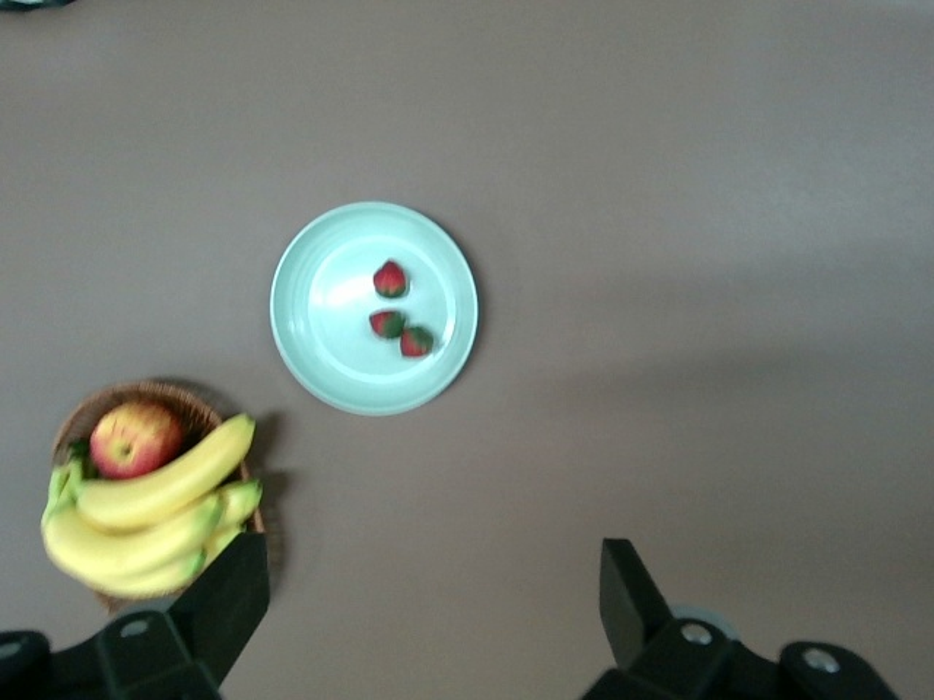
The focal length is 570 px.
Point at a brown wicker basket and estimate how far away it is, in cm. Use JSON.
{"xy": [139, 394], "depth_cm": 55.6}
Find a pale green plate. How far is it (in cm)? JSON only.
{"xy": [329, 358], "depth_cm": 56.0}
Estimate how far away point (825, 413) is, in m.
0.55
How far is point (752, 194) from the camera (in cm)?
52.3
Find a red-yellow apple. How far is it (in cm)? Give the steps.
Position in the image: (132, 438)
Opposite edges: (117, 408), (154, 470)
Apparent size = √((154 - 117)² + (470 - 408)²) = 72 px
Real size ≈ 6.8 cm
Depth = focal length · real size / apparent size = 570 · 6.8 / 72 = 53.8 cm
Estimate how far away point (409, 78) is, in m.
0.53
